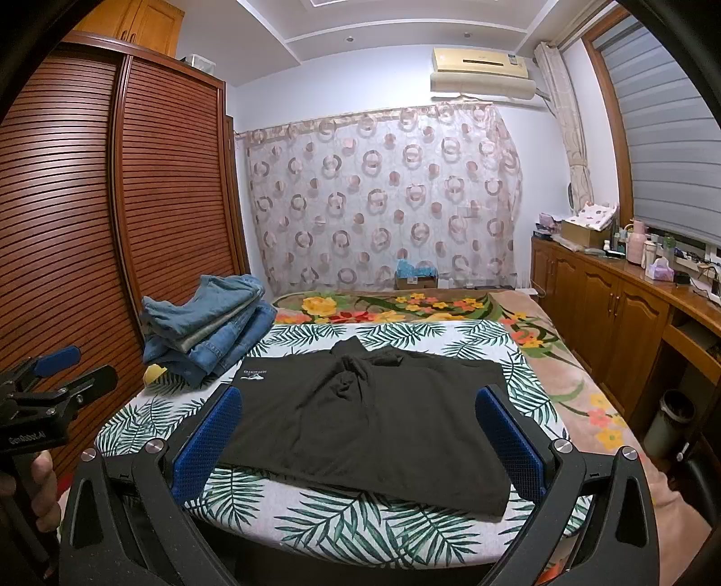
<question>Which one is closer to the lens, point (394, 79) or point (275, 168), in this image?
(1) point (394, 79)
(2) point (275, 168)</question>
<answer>1</answer>
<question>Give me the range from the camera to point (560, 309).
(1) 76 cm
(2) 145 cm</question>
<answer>2</answer>
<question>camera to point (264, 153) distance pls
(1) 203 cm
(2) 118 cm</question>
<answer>1</answer>
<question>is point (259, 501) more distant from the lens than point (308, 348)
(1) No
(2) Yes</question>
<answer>1</answer>
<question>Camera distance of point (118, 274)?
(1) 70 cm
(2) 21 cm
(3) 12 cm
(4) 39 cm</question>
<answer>1</answer>
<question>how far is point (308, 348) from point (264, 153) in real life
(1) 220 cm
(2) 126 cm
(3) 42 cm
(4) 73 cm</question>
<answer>1</answer>
